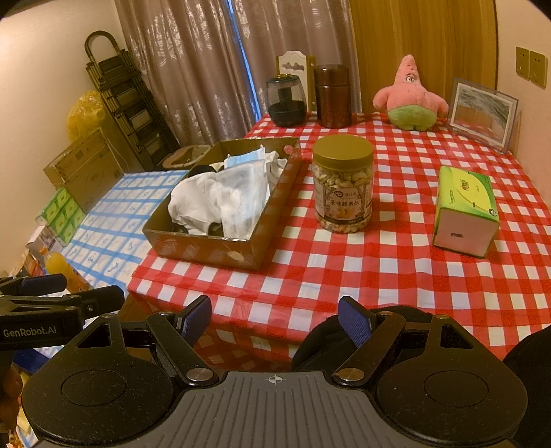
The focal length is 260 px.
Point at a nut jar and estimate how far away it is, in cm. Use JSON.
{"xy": [343, 183], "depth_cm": 34.8}
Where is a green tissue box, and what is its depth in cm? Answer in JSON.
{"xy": [465, 214], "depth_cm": 27.7}
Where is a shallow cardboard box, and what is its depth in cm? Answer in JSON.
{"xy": [206, 246], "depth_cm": 37.4}
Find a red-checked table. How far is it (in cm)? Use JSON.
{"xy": [395, 262], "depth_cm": 34.5}
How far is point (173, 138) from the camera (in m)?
2.204
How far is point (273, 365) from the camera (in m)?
0.389
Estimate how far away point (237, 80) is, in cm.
156.9
